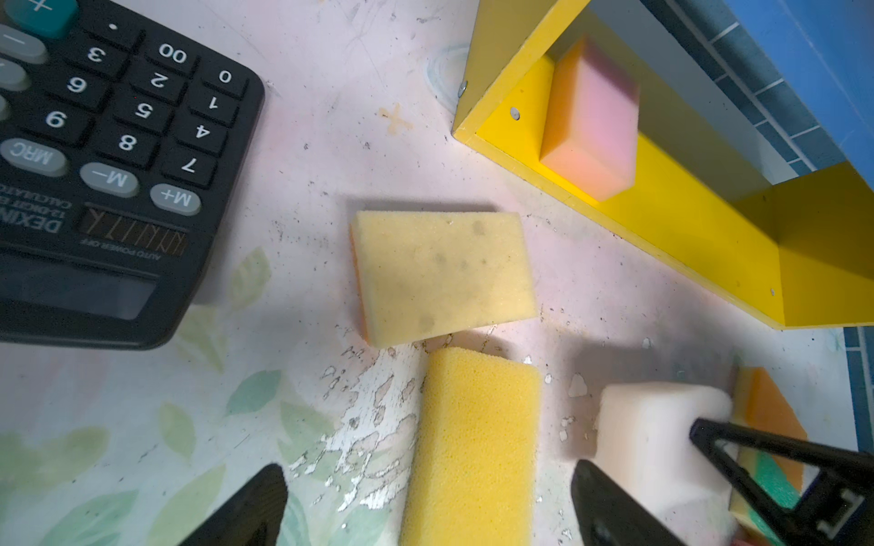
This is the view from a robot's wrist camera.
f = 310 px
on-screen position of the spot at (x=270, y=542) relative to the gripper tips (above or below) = below
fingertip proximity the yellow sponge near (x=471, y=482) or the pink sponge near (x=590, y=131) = the yellow sponge
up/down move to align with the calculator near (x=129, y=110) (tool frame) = 9.6 cm up
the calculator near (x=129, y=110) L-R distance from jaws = 12.2 cm left
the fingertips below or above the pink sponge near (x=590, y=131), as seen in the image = below
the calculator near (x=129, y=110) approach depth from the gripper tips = 8.9 cm
